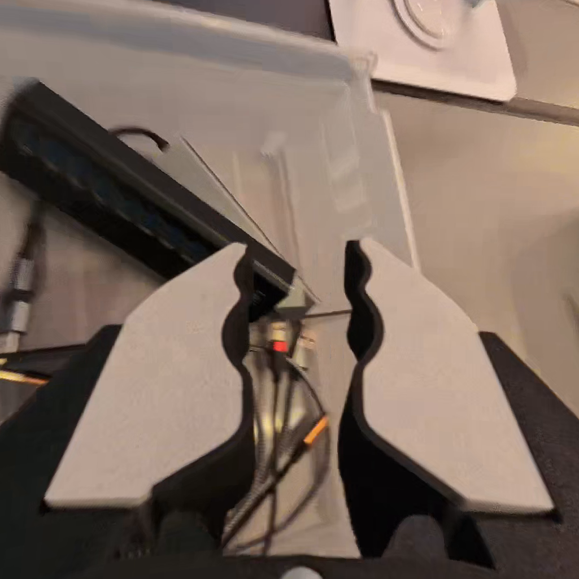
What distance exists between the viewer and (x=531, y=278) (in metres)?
0.43

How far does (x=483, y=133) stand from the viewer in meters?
0.44

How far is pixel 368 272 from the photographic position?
0.367 feet

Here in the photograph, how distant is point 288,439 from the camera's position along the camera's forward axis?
298 millimetres

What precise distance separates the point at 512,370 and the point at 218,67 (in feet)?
0.71

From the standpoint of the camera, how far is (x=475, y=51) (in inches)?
17.89

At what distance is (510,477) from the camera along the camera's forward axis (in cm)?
6.6

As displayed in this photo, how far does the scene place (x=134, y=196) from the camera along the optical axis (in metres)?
0.23

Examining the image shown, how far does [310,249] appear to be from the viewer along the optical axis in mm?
323

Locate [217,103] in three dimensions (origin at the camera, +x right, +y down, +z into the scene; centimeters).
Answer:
(-4.1, -11.2, 26.9)

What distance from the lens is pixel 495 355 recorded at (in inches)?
3.41

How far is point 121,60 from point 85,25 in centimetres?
2.5

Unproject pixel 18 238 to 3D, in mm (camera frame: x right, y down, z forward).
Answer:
(-146, -29, 254)

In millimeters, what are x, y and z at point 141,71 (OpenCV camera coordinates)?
(-74, -112, 232)
